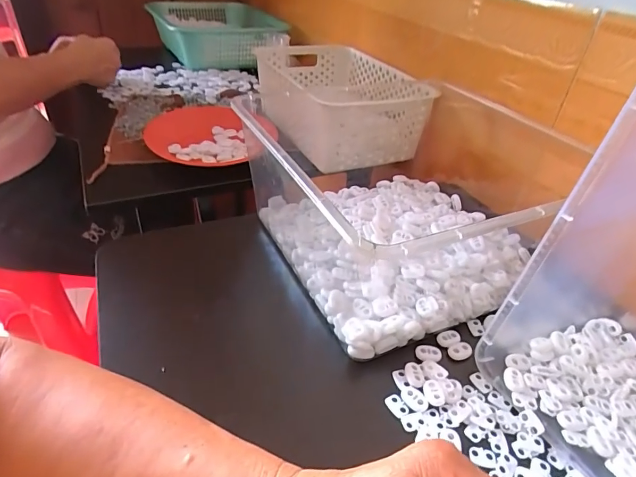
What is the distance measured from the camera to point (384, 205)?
1.608 ft

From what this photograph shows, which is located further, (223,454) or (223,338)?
(223,338)

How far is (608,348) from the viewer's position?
0.37 metres

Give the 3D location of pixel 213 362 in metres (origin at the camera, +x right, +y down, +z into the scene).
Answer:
(-0.099, 0.118, 0.396)

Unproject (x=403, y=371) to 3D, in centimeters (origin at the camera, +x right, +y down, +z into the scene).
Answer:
(7.2, 11.1, 34.8)

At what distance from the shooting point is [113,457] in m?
0.22

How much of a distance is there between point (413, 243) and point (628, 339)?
213 mm

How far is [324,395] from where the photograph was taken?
0.37 m

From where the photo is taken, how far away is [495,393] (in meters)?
0.34

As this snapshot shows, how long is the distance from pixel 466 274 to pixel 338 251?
0.13 m

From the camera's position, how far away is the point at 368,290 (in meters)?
0.39

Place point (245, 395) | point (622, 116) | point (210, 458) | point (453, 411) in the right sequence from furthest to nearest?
1. point (245, 395)
2. point (453, 411)
3. point (622, 116)
4. point (210, 458)

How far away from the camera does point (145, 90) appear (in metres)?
0.78

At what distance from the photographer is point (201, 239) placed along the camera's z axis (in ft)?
1.60

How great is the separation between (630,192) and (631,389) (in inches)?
6.53

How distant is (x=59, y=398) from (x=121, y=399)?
3.4cm

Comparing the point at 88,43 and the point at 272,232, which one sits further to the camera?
the point at 88,43

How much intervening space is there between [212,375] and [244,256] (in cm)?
13.3

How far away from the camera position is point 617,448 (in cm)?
29.4

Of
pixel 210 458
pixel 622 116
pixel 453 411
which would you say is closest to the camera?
pixel 210 458

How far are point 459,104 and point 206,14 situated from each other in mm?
793

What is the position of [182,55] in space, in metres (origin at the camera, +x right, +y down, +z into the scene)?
(-0.307, -0.415, 0.943)
